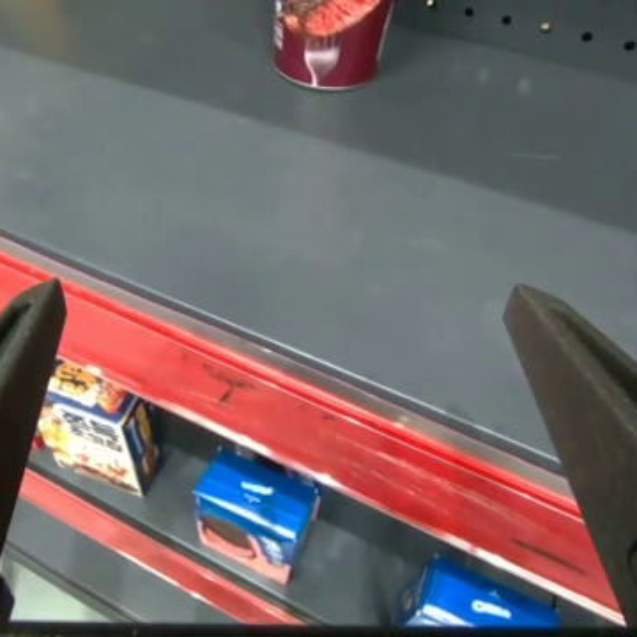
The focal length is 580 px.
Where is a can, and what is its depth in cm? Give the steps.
Pixel: (328, 29)
Edge pixels: (275, 45), (381, 45)
Size in the image = 381 - 275 = 106 px
Physical size ≈ 6.9 cm
Depth = focal length * physical size / size in the image = 580 * 6.9 / 106 = 37.8 cm
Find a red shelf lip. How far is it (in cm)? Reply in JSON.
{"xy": [485, 501], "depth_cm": 22.9}
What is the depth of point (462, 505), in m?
0.233
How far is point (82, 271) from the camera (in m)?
0.276
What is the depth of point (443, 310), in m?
0.271
